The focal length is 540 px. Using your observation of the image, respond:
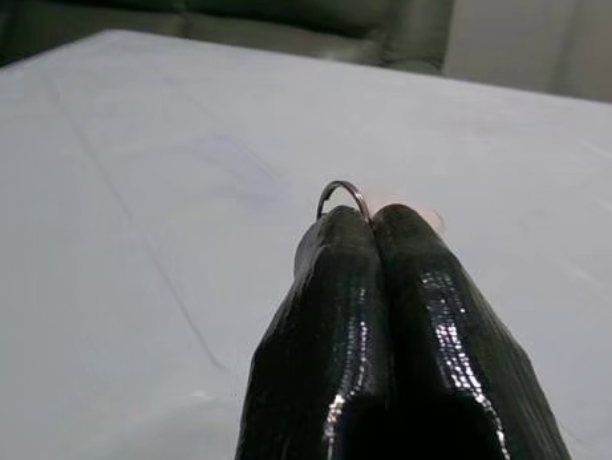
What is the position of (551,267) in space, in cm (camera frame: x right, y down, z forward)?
(14.0, 2.1, 30.6)

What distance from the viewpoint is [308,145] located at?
0.418 metres

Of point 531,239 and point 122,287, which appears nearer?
point 122,287

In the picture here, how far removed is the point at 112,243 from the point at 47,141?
0.143m

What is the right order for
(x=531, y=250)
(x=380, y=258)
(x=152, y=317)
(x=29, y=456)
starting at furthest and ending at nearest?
(x=531, y=250), (x=152, y=317), (x=29, y=456), (x=380, y=258)

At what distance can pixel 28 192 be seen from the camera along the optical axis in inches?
12.17

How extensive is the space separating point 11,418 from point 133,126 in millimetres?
272

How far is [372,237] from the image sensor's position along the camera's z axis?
8.6 centimetres

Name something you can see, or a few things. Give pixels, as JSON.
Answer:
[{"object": "small key ring", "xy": [345, 196]}]

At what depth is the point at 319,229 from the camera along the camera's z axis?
9.5 cm

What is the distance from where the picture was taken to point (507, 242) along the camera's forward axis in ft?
1.064

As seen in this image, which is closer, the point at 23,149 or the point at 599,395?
the point at 599,395

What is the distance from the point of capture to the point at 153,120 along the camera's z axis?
0.429 metres

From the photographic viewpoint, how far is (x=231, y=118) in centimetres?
45.4

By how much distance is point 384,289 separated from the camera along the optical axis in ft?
0.234

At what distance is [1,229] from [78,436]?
140 mm

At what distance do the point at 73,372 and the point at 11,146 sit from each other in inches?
8.61

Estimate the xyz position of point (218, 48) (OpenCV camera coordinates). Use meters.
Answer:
(-0.133, -0.277, 0.814)
